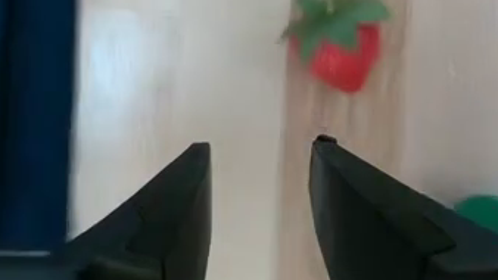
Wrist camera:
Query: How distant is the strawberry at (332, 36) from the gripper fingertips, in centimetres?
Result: 6.7 centimetres
